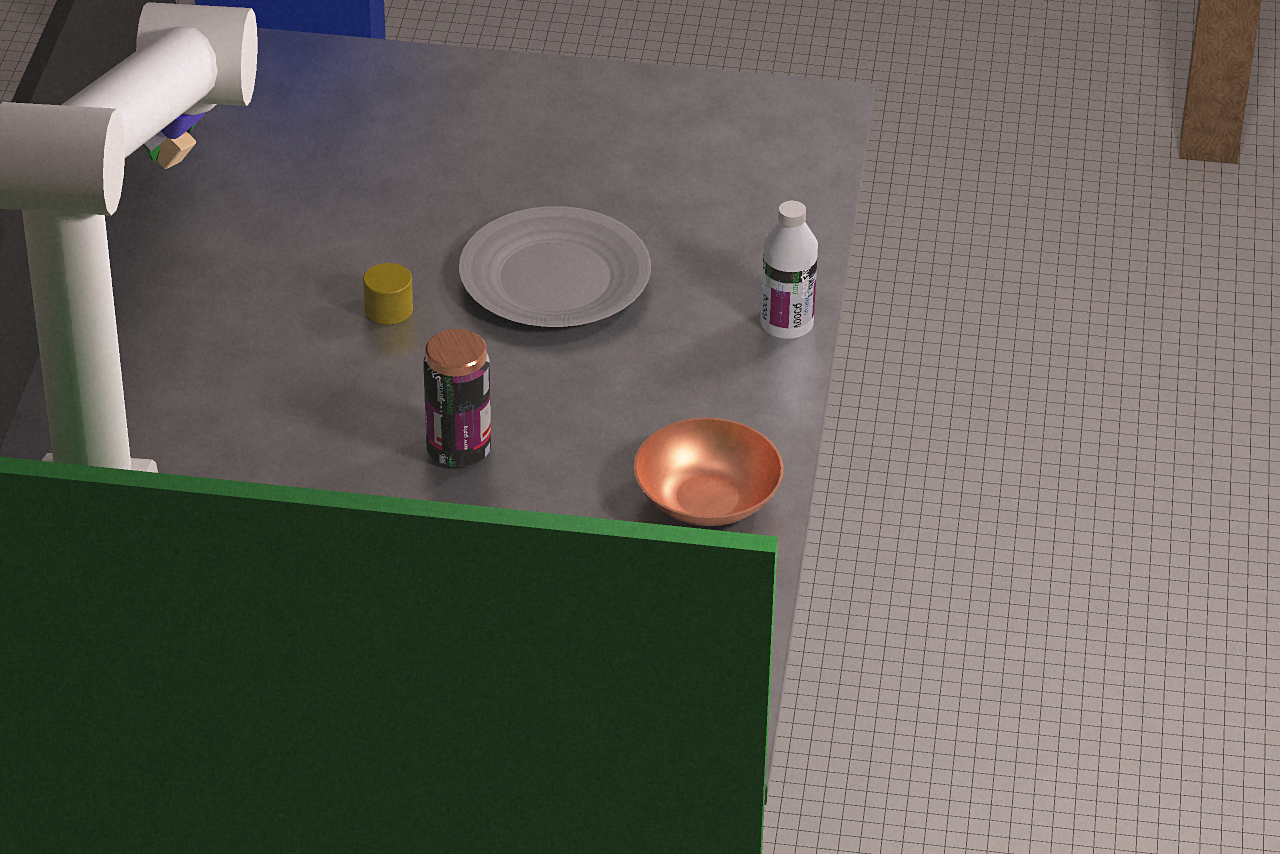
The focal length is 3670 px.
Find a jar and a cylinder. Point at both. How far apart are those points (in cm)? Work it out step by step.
Jar: pixel (457, 398), depth ~ 385.9 cm
Cylinder: pixel (388, 293), depth ~ 407.8 cm
Difference across the image ~ 14.7 cm
Depth difference = 407.8 - 385.9 = 21.9 cm
Distance = sqrt(difference across the image**2 + depth difference**2) = sqrt(14.7**2 + 21.9**2) = 26.4 cm
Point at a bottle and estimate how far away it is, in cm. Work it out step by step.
Pixel: (789, 274)
Edge pixels: (763, 268), (816, 271)
Span in pixels = sqrt((816 - 763)**2 + (271 - 268)**2) = 53 px
Real span ~ 5.8 cm
Distance = focal length * real span / span in pixels = 3670 * 5.8 / 53 = 401.6 cm
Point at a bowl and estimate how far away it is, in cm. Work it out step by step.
Pixel: (708, 470)
Edge pixels: (634, 472), (782, 472)
Span in pixels = 782 - 634 = 148 px
Real span ~ 15.7 cm
Distance = focal length * real span / span in pixels = 3670 * 15.7 / 148 = 389.3 cm
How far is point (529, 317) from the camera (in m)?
4.099
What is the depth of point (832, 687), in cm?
481.6
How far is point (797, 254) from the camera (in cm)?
402.4
